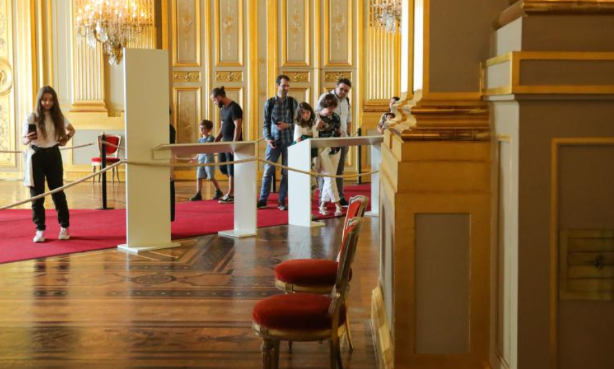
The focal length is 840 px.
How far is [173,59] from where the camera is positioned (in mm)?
13823

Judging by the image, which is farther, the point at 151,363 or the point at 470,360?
the point at 151,363

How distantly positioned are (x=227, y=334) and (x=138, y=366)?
666 millimetres

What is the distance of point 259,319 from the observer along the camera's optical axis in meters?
3.43

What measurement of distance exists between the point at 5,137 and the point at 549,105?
512 inches

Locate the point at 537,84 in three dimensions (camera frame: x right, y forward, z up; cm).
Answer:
(67, 245, 29)

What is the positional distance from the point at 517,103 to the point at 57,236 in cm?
640

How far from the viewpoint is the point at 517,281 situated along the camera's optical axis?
2.56 m

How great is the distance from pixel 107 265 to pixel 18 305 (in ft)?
4.53

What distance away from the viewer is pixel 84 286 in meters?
5.81

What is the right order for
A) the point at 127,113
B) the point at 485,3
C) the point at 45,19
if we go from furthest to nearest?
1. the point at 45,19
2. the point at 127,113
3. the point at 485,3

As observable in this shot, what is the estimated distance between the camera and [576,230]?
8.30 ft

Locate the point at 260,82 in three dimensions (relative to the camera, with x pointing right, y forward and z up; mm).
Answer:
(-759, 13877, 1679)

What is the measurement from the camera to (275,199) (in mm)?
11344

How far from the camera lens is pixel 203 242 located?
7689 mm

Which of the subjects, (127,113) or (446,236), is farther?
(127,113)

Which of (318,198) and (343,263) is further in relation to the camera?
(318,198)

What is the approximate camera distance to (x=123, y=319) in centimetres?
486

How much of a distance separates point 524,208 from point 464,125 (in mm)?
594

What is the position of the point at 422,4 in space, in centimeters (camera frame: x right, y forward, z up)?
(43, 311, 67)

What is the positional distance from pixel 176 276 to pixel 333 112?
4040 mm

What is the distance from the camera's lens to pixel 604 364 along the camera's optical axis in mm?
2544

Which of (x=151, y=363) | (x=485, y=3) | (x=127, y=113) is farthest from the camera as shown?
(x=127, y=113)
